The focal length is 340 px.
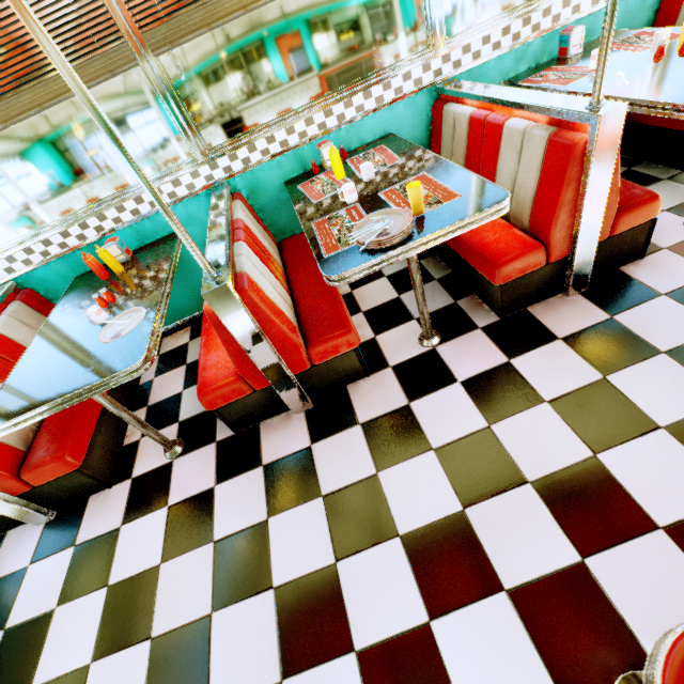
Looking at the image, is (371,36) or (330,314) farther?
(371,36)

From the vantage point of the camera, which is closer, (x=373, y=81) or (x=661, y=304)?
(x=661, y=304)

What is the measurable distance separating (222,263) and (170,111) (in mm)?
1555

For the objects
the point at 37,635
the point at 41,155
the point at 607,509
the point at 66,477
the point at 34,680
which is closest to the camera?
the point at 607,509

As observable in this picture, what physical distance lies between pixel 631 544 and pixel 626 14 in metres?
3.93

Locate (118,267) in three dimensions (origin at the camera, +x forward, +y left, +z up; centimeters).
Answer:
(266, 174, 58)

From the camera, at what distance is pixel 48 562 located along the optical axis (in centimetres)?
218

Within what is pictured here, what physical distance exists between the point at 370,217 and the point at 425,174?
0.59 meters

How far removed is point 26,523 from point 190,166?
9.55ft

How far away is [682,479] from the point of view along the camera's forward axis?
145 cm

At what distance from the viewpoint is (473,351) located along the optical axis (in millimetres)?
2232

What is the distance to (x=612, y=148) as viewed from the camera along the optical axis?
1664 mm

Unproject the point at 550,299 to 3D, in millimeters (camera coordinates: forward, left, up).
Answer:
(2314, -1414, 286)

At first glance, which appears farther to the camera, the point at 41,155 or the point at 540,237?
the point at 41,155

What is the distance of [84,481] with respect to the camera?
2334mm

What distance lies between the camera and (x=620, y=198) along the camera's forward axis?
6.82 ft

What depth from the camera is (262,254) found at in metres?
2.36

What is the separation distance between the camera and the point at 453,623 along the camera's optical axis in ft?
4.50

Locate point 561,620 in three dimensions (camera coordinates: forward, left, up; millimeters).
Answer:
(1283, -824, -1045)

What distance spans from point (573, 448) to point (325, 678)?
1487 millimetres

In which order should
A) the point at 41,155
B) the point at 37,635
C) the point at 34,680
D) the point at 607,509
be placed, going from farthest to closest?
the point at 41,155
the point at 37,635
the point at 34,680
the point at 607,509

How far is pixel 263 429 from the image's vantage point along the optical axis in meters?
2.36

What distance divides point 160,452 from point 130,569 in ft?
2.44
